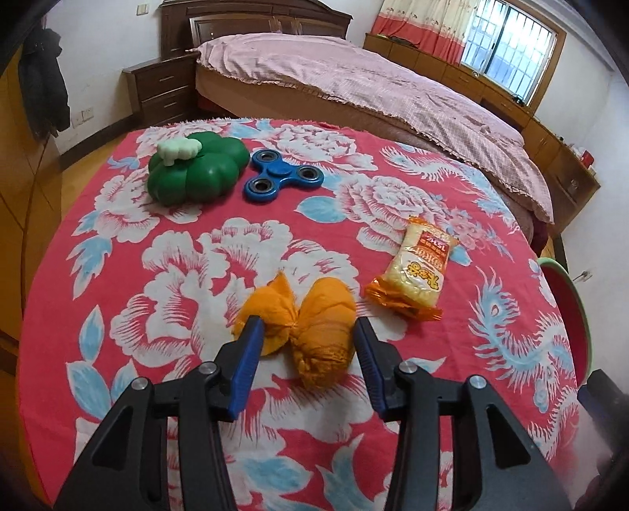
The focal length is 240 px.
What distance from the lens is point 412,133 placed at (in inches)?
24.67

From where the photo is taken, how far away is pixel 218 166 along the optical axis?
168 millimetres

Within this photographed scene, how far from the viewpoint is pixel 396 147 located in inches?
11.44

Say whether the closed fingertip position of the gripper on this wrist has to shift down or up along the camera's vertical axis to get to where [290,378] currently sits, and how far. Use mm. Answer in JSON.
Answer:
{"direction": "down", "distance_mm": 28}

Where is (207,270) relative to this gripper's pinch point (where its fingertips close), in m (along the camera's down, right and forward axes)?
(-0.028, -0.067, 0.014)

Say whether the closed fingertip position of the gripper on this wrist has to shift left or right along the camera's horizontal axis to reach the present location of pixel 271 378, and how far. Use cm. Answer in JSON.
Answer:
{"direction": "left", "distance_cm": 2.1}

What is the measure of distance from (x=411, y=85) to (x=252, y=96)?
0.862 metres

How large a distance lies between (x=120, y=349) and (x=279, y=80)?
1.039 m

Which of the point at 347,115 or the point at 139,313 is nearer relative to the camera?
the point at 139,313

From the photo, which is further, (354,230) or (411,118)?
(411,118)

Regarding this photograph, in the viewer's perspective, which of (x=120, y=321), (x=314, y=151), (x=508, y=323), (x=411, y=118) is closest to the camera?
(x=120, y=321)

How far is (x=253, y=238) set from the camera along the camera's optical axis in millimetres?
165

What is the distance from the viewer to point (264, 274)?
0.150 m

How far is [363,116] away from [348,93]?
0.123 metres

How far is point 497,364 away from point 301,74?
41.66 inches

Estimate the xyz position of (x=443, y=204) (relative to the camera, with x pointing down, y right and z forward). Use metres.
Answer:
(-0.062, 0.145, 0.235)

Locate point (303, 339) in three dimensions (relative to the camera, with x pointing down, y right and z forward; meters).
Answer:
(0.038, -0.004, 0.111)

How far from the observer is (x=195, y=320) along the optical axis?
125mm

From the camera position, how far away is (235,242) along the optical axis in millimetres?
161

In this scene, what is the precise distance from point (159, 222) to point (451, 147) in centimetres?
75.3

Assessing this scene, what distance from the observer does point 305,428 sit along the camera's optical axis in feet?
0.336

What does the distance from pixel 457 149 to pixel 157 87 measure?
1557 millimetres

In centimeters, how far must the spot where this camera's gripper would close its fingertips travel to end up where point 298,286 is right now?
2.8

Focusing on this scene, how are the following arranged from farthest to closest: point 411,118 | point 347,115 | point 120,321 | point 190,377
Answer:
1. point 347,115
2. point 411,118
3. point 120,321
4. point 190,377

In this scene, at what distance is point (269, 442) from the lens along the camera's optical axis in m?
0.095

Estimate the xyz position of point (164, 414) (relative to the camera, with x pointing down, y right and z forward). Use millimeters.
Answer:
(55, -52, 60)

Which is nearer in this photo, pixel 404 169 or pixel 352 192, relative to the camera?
pixel 352 192
